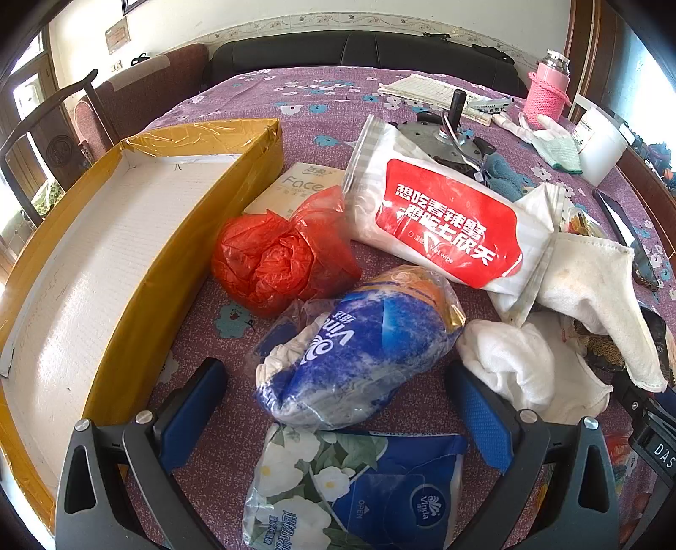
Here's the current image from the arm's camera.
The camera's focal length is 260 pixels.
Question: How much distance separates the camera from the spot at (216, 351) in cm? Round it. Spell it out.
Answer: Twelve centimetres

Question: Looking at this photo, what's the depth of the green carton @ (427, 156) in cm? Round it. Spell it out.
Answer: Not visible

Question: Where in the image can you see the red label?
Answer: (442, 211)

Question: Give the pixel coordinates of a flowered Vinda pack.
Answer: (355, 490)

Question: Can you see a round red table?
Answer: No

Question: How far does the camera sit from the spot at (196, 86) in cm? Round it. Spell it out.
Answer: One hundred seven centimetres

